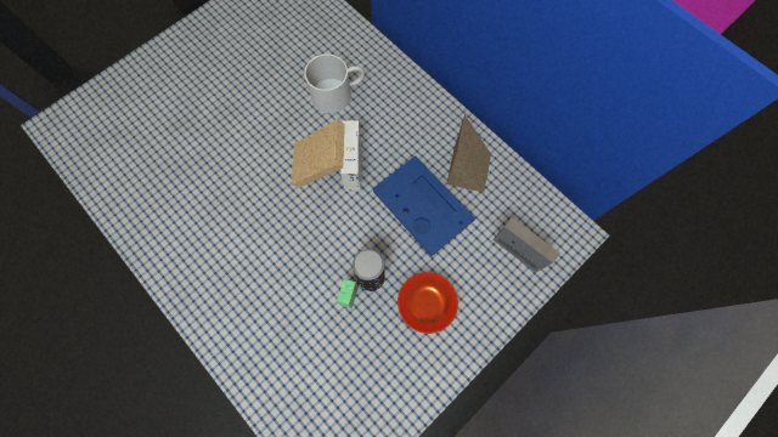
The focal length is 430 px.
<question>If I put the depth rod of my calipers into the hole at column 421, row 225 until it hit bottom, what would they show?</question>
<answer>9 millimeters</answer>
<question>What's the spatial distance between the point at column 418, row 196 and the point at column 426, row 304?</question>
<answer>213 millimeters</answer>
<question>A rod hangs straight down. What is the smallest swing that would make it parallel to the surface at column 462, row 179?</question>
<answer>0 deg</answer>
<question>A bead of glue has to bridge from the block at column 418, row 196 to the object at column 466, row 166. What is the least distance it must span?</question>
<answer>13 millimeters</answer>
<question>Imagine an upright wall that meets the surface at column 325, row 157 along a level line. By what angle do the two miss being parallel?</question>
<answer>46 deg</answer>
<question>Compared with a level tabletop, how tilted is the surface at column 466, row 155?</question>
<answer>58 deg</answer>
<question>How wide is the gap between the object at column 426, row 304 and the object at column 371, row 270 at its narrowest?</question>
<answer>35 millimeters</answer>
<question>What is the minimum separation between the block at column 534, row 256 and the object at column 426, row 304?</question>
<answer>129 millimeters</answer>
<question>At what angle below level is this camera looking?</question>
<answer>72 deg</answer>
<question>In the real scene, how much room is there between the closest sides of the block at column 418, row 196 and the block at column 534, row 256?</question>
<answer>52 millimeters</answer>
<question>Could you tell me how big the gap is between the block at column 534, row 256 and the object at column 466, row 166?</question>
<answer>87 millimeters</answer>
